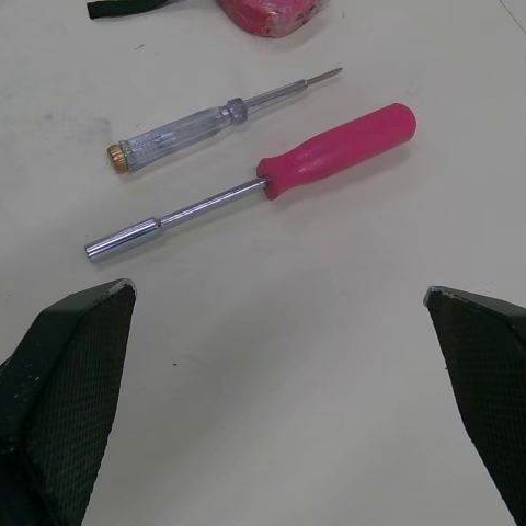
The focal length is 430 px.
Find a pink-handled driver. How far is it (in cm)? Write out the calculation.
Position in the image: (378, 132)
Opposite edges: (89, 258), (414, 116)
Span in pixels = √((414 − 89)² + (258 − 116)²) = 355 px
Physical span ≈ 17.4 cm
Depth = focal length × physical span / span in pixels = 430 × 17.4 / 355 = 21.1 cm
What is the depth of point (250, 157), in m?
0.215
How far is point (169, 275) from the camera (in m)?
0.197
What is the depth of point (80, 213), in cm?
19.5
